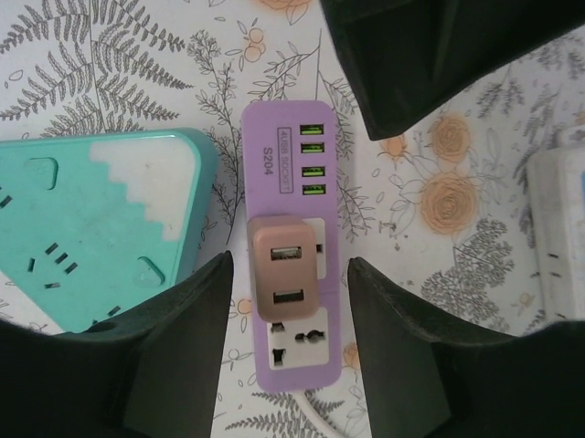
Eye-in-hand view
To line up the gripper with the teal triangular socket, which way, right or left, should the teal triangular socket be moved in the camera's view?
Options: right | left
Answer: right
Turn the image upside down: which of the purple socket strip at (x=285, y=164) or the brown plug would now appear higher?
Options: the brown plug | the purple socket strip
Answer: the brown plug
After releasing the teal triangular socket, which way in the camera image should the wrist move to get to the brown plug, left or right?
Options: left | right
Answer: right
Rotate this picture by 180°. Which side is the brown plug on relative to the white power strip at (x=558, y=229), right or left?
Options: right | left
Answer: right
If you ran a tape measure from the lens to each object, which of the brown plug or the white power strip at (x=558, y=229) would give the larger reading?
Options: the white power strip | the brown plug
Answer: the white power strip
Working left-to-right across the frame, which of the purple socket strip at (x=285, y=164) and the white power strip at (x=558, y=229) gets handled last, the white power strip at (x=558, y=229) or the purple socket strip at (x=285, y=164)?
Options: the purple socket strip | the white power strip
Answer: the white power strip
